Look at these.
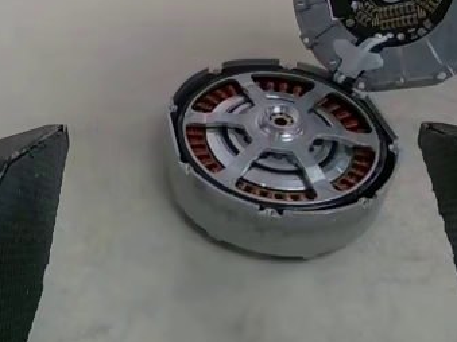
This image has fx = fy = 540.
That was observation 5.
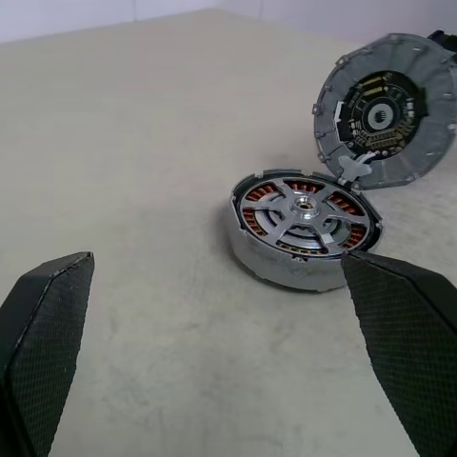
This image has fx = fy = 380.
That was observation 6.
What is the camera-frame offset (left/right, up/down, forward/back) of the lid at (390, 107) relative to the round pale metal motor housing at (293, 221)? right 63 mm, up 69 mm and forward 13 mm
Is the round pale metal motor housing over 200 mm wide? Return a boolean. false
